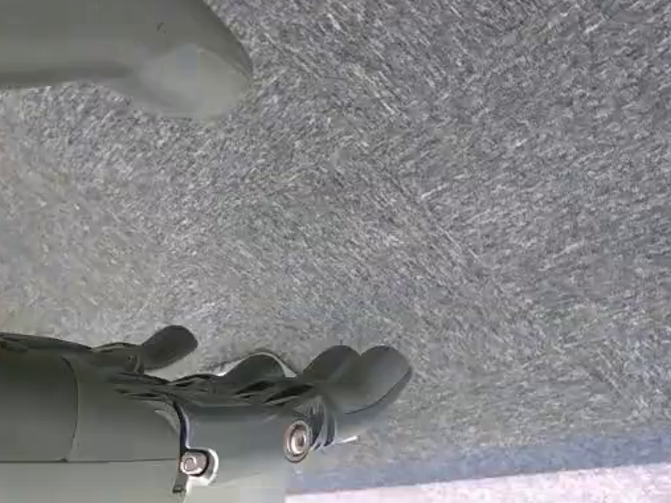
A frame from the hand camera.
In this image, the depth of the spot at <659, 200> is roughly 0.733 m.
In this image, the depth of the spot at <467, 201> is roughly 0.803 m.
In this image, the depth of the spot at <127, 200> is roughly 0.991 m.
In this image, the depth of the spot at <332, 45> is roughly 0.699 m.
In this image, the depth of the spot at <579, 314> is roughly 0.885 m.
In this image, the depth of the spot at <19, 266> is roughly 1.252 m.
